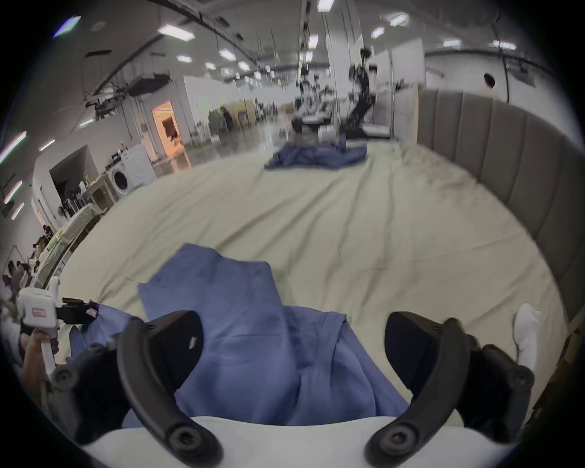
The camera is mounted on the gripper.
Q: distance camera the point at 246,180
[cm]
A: 52.5 centimeters.
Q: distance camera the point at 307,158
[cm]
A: 53.5 centimeters.
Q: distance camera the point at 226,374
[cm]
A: 14.0 centimeters.
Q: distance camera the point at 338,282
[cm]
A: 21.8 centimeters.
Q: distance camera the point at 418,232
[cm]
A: 26.2 centimeters.
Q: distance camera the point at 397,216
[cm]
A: 30.2 centimeters.
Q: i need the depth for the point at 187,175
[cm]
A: 73.1 centimeters.
